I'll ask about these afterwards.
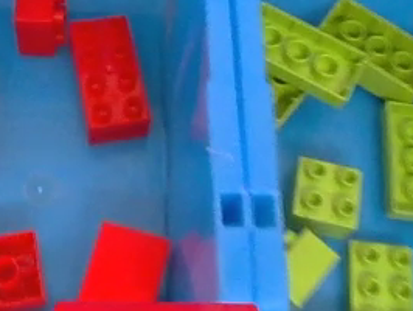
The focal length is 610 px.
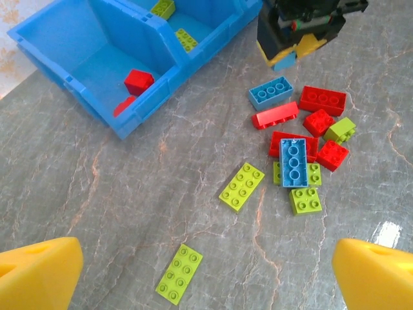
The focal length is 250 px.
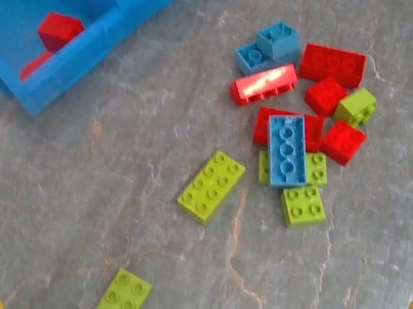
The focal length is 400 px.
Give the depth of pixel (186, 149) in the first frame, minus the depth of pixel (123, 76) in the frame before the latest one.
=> -22.1 cm.
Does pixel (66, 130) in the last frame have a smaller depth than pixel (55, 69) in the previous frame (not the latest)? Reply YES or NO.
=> NO.
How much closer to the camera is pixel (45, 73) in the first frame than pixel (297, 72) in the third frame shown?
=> 12.1 cm.
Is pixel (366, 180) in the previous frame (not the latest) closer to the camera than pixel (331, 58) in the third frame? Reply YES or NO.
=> YES.
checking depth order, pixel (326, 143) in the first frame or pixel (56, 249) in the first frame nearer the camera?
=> Pixel (56, 249) in the first frame.
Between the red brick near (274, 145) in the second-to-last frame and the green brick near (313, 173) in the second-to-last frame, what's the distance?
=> Around 6.5 cm.
